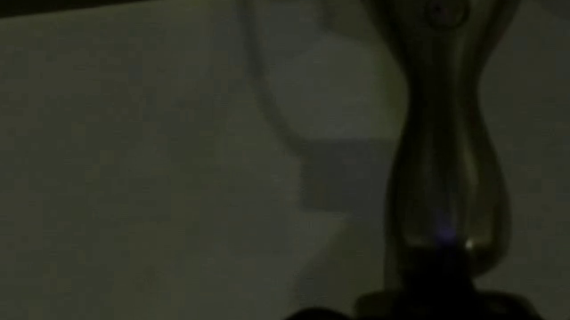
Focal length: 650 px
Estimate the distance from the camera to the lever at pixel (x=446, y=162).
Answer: 15.4 cm
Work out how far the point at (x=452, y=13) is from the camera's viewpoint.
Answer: 16.1 cm
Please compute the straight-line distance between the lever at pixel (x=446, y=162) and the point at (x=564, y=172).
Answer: 15.6 cm
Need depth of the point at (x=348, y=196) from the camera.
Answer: 29.7 cm
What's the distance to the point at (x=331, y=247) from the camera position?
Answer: 29.4 cm
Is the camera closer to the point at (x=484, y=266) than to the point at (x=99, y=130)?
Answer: yes
